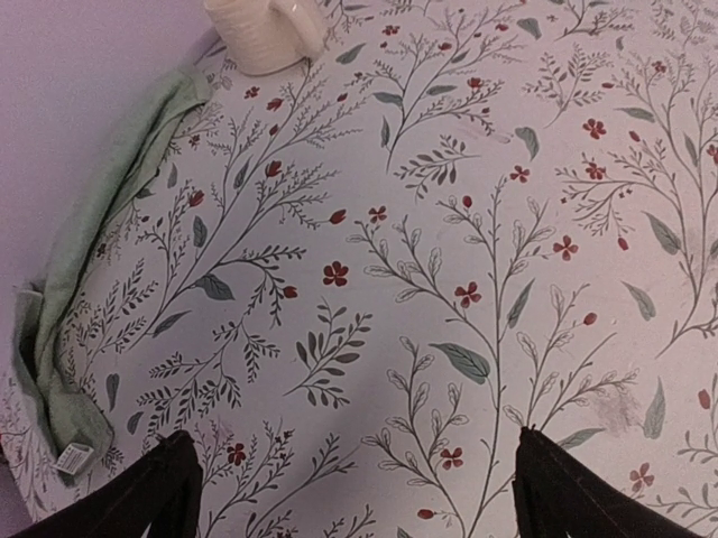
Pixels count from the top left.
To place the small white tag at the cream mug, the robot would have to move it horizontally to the right in the image.
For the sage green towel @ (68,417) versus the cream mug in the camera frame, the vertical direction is down.
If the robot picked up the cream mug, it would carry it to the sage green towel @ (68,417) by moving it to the left in the frame.
